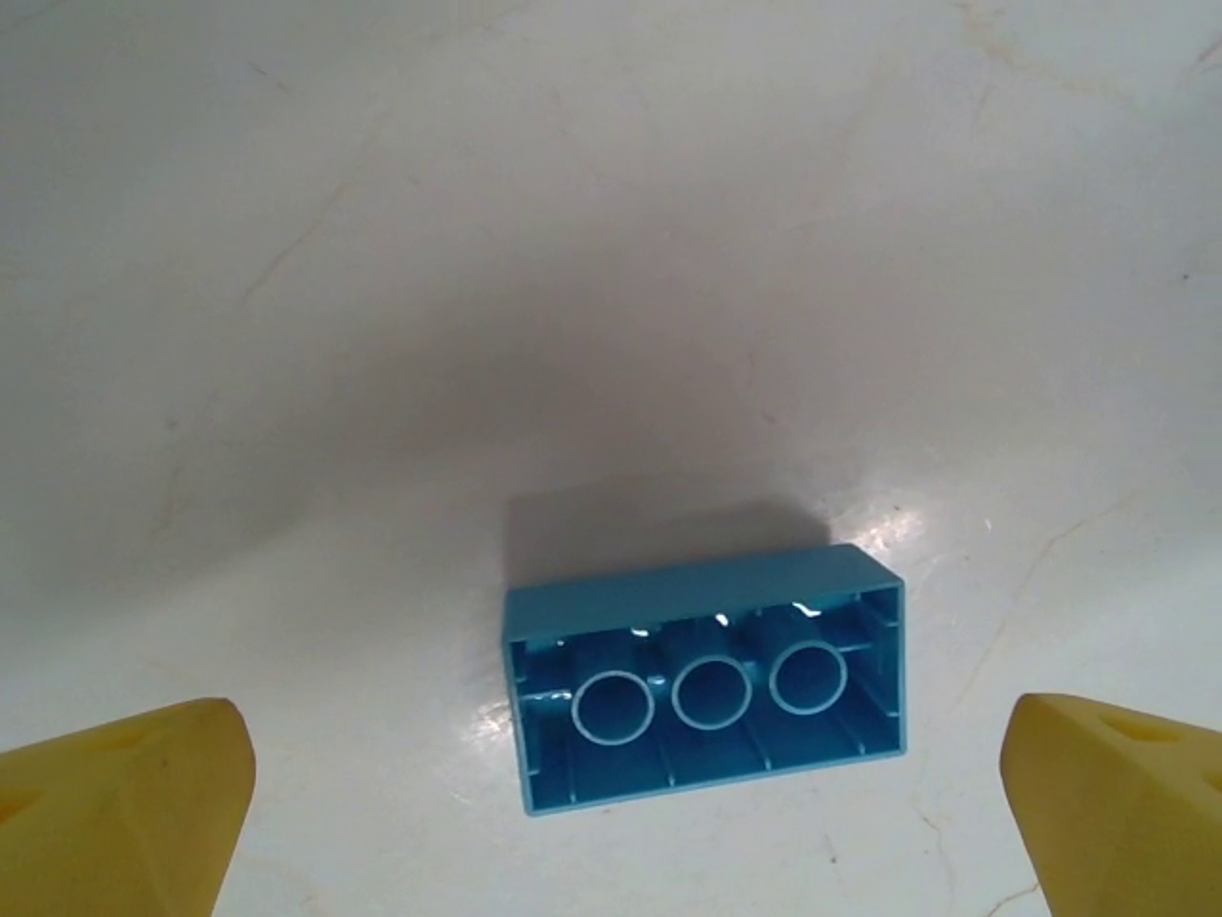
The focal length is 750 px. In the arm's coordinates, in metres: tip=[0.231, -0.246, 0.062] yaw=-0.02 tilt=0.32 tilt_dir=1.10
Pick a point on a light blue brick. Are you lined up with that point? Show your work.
Light blue brick: pixel (707, 679)
Where the gripper would land: (602, 658)
Offset right in the image: about 0.018 m
Offset up in the image: about -0.007 m
Image right, in the arm's axes = (cos(yaw), sin(yaw)) = (cos(-0.02), sin(-0.02)) = (1.000, -0.020)
Image up, in the arm's axes = (-sin(yaw), cos(yaw)) = (0.020, 1.000)
Move = offset right * image right + offset up * image up = 0.018 * (1.000, -0.020) + (-0.007) * (0.020, 1.000) = (0.018, -0.007) m
Goal = tip + move = (0.231, -0.246) + (0.018, -0.007) = (0.249, -0.253) m
Distance to move = sqrt(0.018^2 + (-0.007)^2) = 0.019 m
Lined up (within 0.02 m)? 0.019 < 0.02, so yes
